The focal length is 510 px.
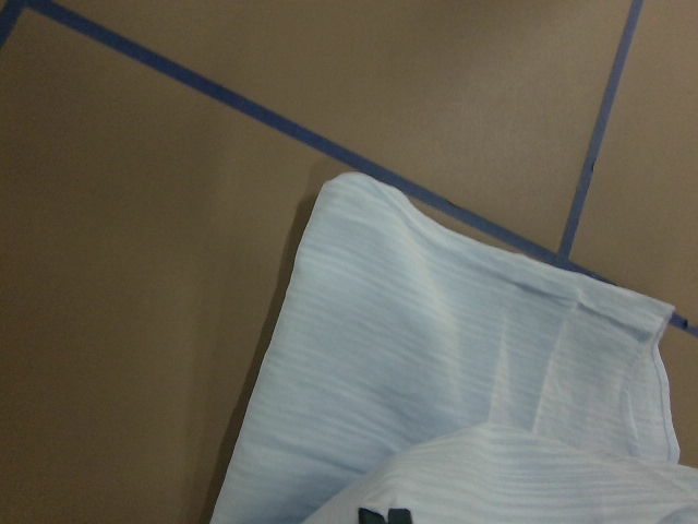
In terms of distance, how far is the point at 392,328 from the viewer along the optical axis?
29.4cm

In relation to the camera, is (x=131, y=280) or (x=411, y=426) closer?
(x=131, y=280)

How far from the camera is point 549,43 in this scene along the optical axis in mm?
388

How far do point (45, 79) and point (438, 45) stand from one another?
0.812 ft

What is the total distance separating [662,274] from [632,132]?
0.119m

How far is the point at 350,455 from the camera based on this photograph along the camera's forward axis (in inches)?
10.92

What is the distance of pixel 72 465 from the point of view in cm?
25.3

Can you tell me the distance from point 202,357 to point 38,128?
0.488 ft

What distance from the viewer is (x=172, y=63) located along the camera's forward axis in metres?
0.292

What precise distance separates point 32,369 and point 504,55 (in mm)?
363

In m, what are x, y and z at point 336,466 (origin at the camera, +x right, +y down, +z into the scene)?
(-0.007, 0.109, 0.275)

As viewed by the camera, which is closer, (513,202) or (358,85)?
(358,85)

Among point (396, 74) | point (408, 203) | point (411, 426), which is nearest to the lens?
point (411, 426)

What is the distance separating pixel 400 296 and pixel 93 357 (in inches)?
6.63

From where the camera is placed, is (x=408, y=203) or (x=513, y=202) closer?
(x=408, y=203)

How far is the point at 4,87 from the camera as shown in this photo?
26.5cm

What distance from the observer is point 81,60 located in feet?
0.909

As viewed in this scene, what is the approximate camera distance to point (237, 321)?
0.280m

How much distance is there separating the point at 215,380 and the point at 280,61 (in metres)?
0.195

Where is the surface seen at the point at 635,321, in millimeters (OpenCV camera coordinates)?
(208, 41, 369)

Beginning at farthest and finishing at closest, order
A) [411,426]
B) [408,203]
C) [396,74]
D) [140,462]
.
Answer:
[396,74] → [408,203] → [411,426] → [140,462]

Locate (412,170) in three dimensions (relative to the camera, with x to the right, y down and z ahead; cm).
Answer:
(4.2, -6.3, 33.7)

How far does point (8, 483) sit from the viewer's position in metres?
0.244
